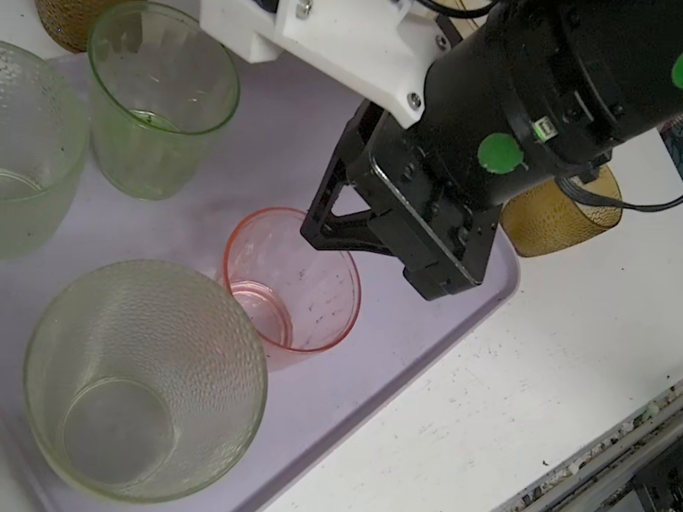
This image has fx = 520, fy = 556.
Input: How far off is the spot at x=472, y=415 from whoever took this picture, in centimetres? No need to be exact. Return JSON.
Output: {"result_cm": 38}
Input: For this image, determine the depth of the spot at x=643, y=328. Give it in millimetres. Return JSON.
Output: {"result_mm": 530}
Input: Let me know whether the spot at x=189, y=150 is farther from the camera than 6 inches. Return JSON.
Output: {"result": true}
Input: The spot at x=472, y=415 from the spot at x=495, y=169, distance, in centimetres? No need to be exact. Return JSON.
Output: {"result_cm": 24}
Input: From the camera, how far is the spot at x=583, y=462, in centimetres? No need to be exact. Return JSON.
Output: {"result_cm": 44}
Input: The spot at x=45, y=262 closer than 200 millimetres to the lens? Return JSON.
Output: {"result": false}
